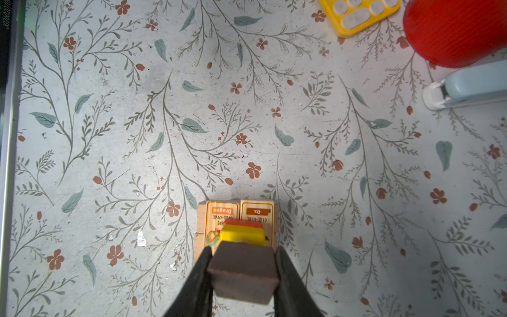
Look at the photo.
Q: Grasp planning: width of the dark brown block at (242, 267)?
A: 1.2in
Q: I'd like the distance from the camera to the dark brown block at (242, 267).
A: 3.0in
